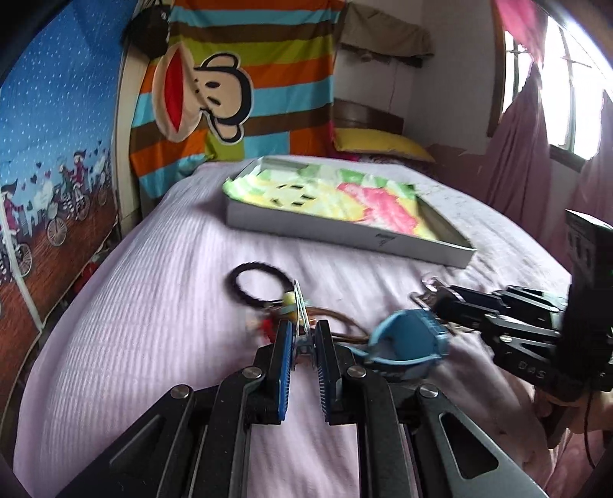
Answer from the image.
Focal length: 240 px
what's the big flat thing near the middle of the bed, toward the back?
a shallow grey tray with a colorful inside

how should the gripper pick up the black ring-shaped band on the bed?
pinch one side of the loop and lift

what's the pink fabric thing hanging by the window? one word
Curtain

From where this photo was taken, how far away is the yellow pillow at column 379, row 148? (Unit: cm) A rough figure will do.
118

